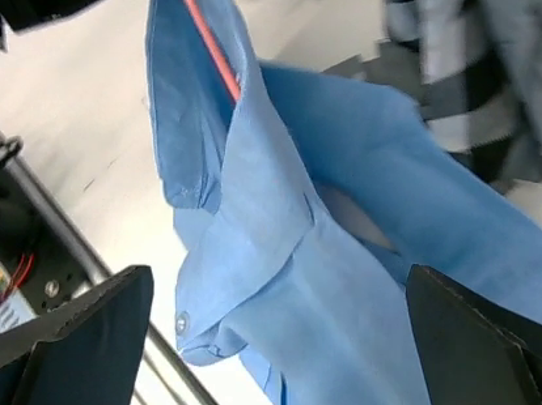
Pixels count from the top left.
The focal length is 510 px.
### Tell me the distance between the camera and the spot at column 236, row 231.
The depth is 211 mm.

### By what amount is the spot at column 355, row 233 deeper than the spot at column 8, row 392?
Roughly 366 mm farther from the camera.

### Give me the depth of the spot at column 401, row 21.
Roughly 369 mm.

